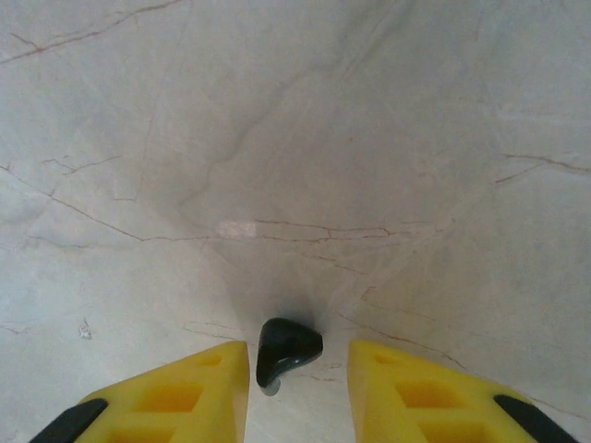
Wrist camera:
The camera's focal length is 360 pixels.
**Question:** camera to the black earbud at (286, 353) distance pls
A) 89mm
B) 152mm
C) 261mm
**Answer:** A) 89mm

**Question:** How far from the counter at (277, 138) is the black earbud at (286, 353)?
A) 51mm
B) 107mm
**Answer:** A) 51mm

**Question:** I need to know: is the surface at (467, 225) over 100mm from the camera?
A) Yes
B) No
**Answer:** B) No

**Question:** Compute the depth of the counter at (277, 138) in camera coordinates.
A) 116mm
B) 76mm
**Answer:** B) 76mm

**Question:** how far apart the surface at (517, 165) and the surface at (467, 225)
Roughly is fine.
**Answer:** 14mm

**Question:** Can you see whether the surface at (569, 66) or the surface at (406, 327) is farther from the camera?
A) the surface at (569, 66)
B) the surface at (406, 327)
**Answer:** B) the surface at (406, 327)

**Question:** distance from the surface at (307, 360) to the surface at (569, 66)?
A) 168mm
B) 37mm
C) 79mm
**Answer:** C) 79mm

**Question:** Compare the depth of the surface at (517, 165) and the surface at (65, 217); which is closer to the camera?
A) the surface at (65, 217)
B) the surface at (517, 165)
**Answer:** B) the surface at (517, 165)

